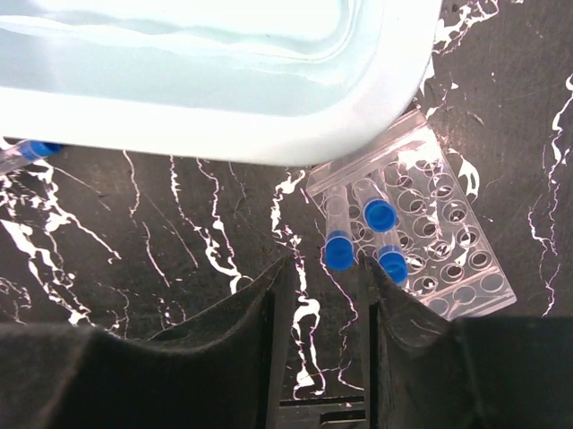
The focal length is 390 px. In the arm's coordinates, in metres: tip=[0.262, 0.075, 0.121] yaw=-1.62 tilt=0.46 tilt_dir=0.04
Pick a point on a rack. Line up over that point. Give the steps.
Rack: at (448, 241)
Spot straight below the gripper: (336, 182)
Error right in the picture: about 0.075 m
Error up in the picture: about -0.046 m
Picture right, in the arm's axes = (cos(yaw), sin(yaw)) = (cos(-1.62), sin(-1.62)) = (-0.049, -0.999)
Picture up, in the arm's axes = (-sin(yaw), cos(yaw)) = (0.999, -0.049)
Move = error right * picture right + error up * picture up = 0.075 * (-0.049, -0.999) + (-0.046) * (0.999, -0.049) = (-0.050, -0.073) m
Goal = tip + move = (0.262, 0.075) + (-0.050, -0.073) = (0.212, 0.002) m
Length of the move = sqrt((-0.050)^2 + (-0.073)^2) = 0.088 m
Lined up before moving (within 0.02 m)? 0.088 >= 0.02, so no
